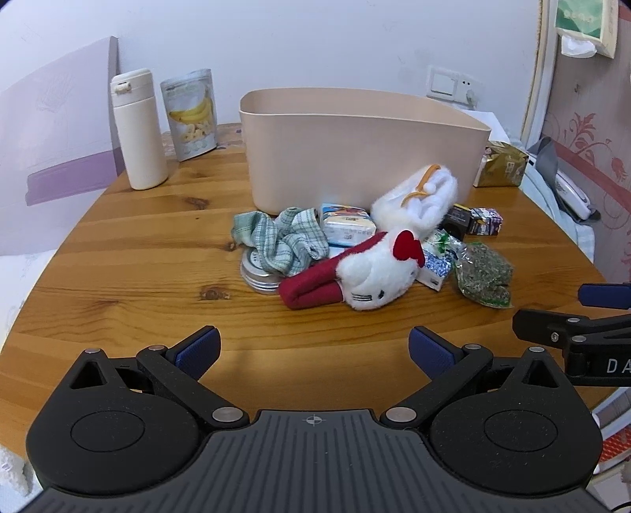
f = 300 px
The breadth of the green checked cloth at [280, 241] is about 6.2 cm.
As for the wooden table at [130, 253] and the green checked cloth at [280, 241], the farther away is the wooden table.
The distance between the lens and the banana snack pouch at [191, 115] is 43.2 cm.
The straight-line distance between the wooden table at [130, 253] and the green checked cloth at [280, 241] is 17.6 cm.
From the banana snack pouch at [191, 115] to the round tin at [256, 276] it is 37.2 cm.
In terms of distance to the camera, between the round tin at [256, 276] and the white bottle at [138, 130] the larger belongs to the white bottle.
